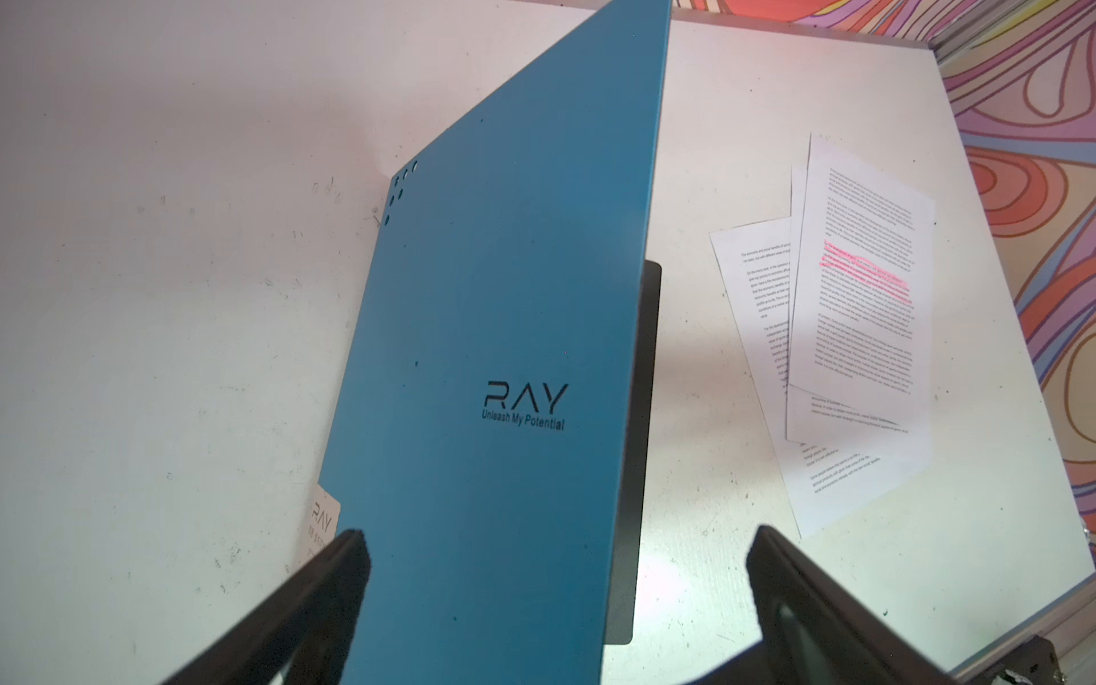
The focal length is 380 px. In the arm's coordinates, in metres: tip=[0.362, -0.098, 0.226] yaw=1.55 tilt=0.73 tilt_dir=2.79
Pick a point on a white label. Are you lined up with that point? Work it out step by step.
White label: pixel (321, 522)
Spot straight below the gripper: (466, 469)
Error right in the picture ≈ -0.091 m
Error up in the picture ≈ -0.024 m
Picture right, in the arm's axes = (cos(yaw), sin(yaw)) = (cos(1.55), sin(1.55)) = (0.021, 1.000)
Picture up, in the arm's axes = (-sin(yaw), cos(yaw)) = (-1.000, 0.021)
Move = error right · picture right + error up · picture up = -0.091 · (0.021, 1.000) + (-0.024) · (-1.000, 0.021) = (0.022, -0.092) m
Goal = tip + move = (0.362, -0.098) + (0.022, -0.092) = (0.384, -0.190) m
Distance to move = √(0.022² + (-0.092)²) = 0.095 m
Lined up (within 0.02 m)? 0.095 ≥ 0.02, so no
